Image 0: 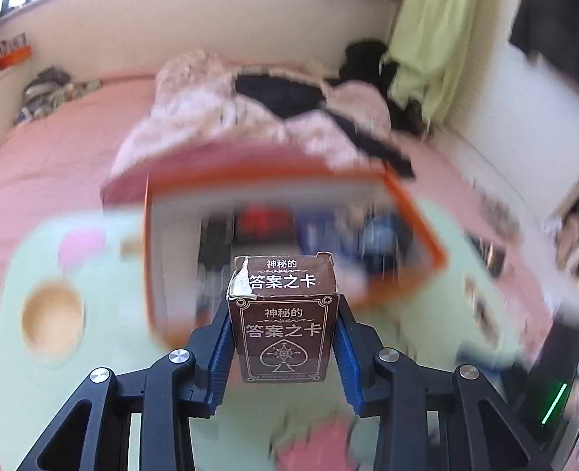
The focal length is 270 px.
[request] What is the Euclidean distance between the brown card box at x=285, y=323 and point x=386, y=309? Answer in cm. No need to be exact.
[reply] 20 cm.
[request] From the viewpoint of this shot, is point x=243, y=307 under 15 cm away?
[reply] Yes.
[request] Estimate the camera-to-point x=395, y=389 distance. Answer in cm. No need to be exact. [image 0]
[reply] 6 cm.
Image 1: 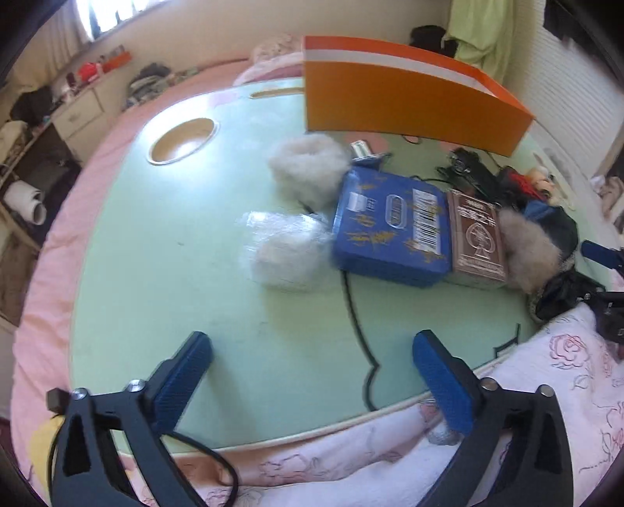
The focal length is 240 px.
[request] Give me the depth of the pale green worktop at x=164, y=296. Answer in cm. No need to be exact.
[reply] 11 cm.
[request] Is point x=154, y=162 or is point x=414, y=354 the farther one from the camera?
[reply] Point x=154, y=162.
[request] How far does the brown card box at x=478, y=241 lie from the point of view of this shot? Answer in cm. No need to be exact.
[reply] 11 cm.
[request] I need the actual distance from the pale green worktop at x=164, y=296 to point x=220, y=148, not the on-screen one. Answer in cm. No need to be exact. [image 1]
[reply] 13 cm.
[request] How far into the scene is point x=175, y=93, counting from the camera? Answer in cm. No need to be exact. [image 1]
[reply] 77 cm.
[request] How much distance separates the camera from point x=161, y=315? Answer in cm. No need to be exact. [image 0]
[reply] 21 cm.
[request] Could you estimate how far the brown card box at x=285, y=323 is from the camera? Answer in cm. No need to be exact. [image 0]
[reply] 10 cm.
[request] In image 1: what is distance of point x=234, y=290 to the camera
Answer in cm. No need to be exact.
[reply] 12 cm.
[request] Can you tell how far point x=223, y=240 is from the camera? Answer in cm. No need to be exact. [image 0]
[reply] 25 cm.
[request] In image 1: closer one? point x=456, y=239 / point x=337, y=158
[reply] Point x=456, y=239.
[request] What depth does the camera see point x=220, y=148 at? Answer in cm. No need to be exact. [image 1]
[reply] 18 cm.
